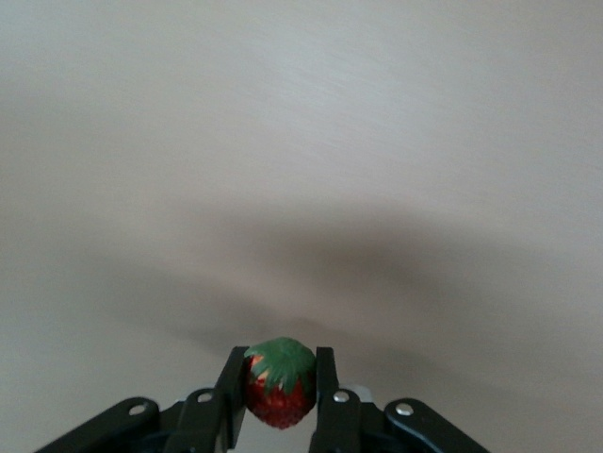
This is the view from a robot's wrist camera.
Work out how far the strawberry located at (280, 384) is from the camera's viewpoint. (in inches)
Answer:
5.2 in
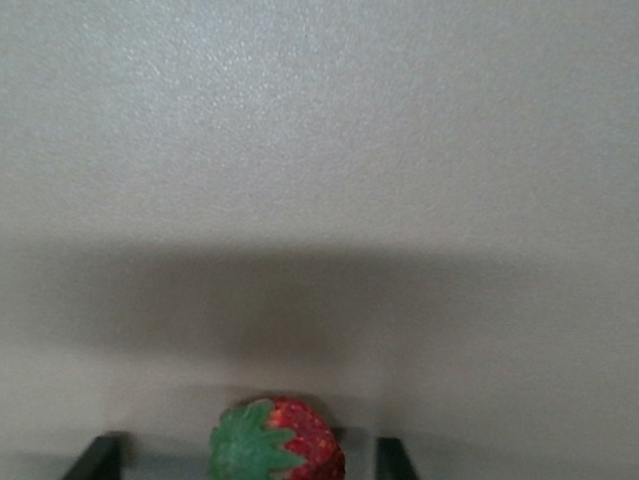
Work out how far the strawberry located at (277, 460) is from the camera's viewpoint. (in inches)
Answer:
5.0 in
